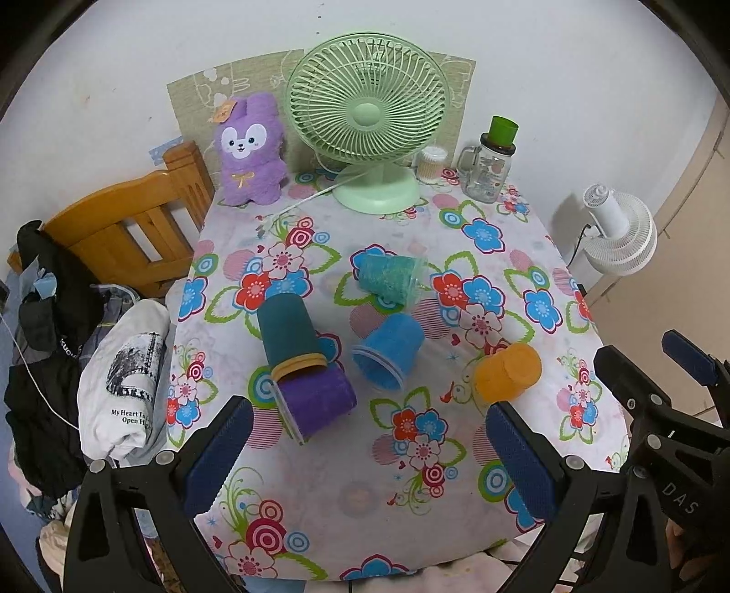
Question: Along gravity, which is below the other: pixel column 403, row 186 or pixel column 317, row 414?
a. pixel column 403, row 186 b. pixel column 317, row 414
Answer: a

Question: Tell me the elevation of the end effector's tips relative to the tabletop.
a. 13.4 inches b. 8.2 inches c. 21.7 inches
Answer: b

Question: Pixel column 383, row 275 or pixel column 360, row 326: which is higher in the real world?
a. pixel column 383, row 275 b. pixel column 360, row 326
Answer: a

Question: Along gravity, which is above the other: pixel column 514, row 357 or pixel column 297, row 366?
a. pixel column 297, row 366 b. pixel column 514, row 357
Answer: b

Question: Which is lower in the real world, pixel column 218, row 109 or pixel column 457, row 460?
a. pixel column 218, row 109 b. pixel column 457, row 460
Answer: b

